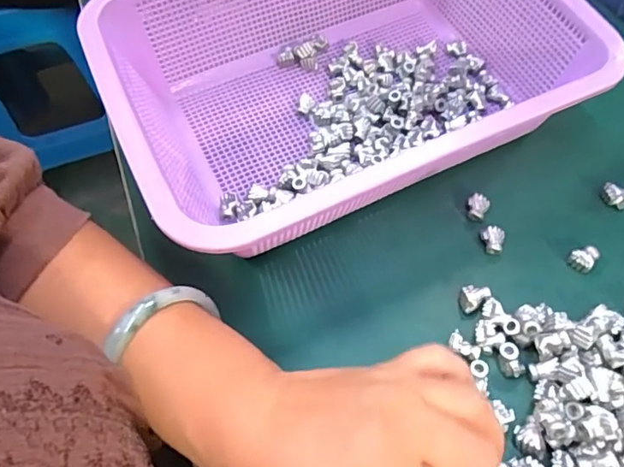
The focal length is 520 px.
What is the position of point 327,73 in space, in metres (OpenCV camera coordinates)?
(0.013, -0.128, 0.408)

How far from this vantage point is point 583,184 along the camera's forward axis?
34.8cm

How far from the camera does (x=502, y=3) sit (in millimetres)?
382

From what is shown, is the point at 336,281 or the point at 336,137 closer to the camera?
the point at 336,281

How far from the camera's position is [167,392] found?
0.222m

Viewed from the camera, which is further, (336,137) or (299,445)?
(336,137)

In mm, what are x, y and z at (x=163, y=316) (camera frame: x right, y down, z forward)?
(-68, 38, 246)

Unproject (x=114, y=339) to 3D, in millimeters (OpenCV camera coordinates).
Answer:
(-86, 46, 235)

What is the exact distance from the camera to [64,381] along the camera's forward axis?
18.3cm

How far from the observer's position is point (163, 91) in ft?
1.298

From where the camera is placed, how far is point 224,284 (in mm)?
332

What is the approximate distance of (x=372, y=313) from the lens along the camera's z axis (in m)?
0.311

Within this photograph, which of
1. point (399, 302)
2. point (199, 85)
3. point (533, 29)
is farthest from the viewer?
point (199, 85)

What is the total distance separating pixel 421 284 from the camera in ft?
1.044

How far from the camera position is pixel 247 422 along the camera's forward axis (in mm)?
207

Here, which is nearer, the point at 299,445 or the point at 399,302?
the point at 299,445

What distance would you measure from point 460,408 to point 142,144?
8.22 inches

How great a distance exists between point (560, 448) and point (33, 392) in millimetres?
228

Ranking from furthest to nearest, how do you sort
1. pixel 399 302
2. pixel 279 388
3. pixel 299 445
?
pixel 399 302
pixel 279 388
pixel 299 445

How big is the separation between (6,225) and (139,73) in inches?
6.70

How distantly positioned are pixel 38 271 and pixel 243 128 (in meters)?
0.182

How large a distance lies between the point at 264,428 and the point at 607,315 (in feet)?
0.666

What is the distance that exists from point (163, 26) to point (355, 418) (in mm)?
305
